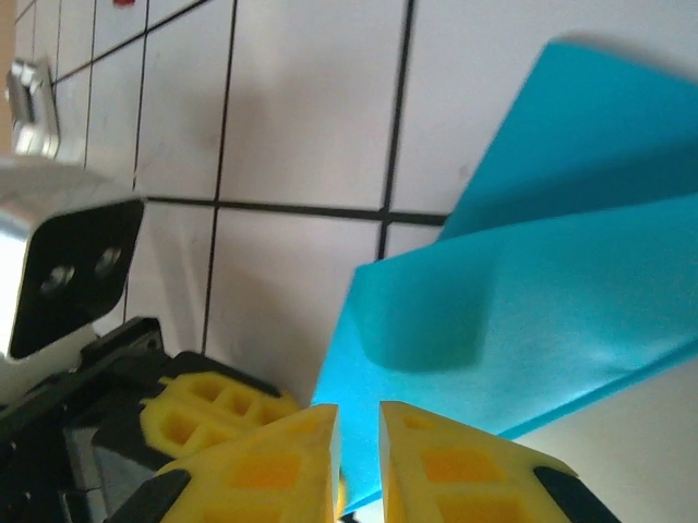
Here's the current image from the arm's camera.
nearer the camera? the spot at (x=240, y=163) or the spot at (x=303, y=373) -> Going with the spot at (x=303, y=373).
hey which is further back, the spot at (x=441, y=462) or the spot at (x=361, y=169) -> Farther: the spot at (x=361, y=169)
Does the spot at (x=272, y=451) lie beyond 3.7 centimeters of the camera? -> yes
